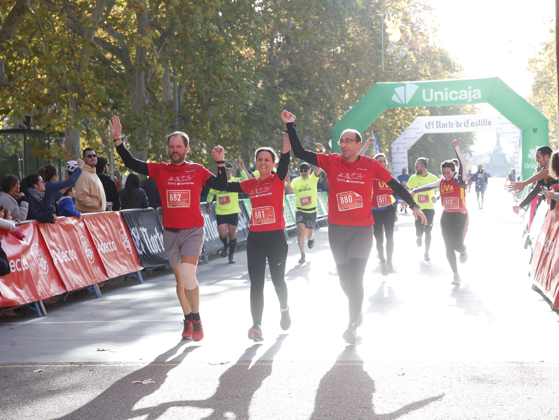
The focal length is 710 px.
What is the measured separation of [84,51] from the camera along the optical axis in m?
16.5

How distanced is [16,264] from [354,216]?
406 cm

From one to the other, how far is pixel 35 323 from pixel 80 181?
297cm

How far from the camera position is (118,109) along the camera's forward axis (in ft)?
65.8

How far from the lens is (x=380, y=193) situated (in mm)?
11270

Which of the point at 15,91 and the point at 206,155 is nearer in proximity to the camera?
the point at 15,91

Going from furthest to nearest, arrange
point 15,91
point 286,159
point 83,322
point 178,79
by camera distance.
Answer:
point 178,79, point 15,91, point 83,322, point 286,159

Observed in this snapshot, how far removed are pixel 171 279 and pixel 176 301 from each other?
2446 millimetres

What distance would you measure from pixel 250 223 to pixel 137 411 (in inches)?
105

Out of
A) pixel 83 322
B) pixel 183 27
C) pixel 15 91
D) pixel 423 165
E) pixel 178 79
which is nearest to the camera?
pixel 83 322

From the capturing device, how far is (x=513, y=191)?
8.52 metres

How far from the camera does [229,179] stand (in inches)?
517

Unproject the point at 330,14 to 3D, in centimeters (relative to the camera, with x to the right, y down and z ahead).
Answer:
(222, -854, 3129)

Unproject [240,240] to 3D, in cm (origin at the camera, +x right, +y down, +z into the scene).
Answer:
(-92, 72, 1681)

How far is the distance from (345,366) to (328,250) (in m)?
10.7

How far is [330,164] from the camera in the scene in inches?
265

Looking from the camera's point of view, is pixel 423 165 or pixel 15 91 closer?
pixel 423 165

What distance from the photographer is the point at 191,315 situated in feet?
22.7

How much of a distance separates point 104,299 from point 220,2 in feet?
39.1

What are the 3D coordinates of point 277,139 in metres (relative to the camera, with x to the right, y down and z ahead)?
(-0.08, -3.24, 32.88)

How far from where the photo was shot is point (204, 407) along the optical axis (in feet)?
15.2

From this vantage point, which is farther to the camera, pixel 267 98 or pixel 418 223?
pixel 267 98

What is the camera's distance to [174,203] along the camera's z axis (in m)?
6.77
